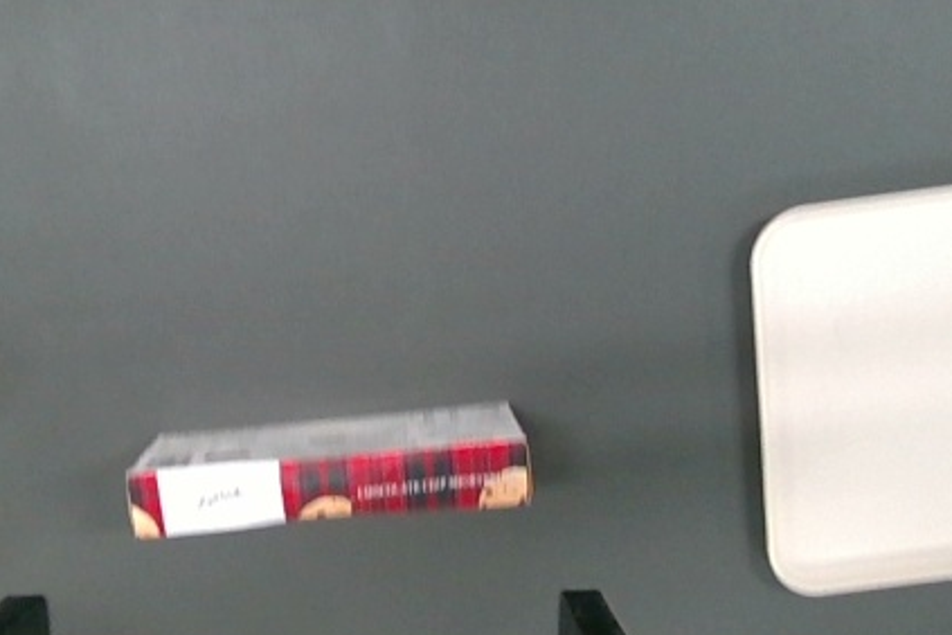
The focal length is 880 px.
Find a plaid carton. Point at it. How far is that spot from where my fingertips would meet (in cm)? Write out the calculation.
Where the fingertips would meet: pixel (297, 595), depth ≈ 16.3 cm
Plaid carton: pixel (433, 460), depth ≈ 50.3 cm
Forward = object depth - fingertip depth = 50.3 - 16.3 = 34.0 cm
Right of the fingertips ≈ 5.3 cm
Down from the fingertips ≈ 3.1 cm
Total distance = sqrt(forward^2 + right^2 + down^2) = sqrt(34.0^2 + 5.3^2 + 3.1^2) = 34.5 cm
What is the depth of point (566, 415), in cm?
58.9
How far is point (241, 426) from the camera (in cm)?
59.3
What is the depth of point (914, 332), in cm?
57.4
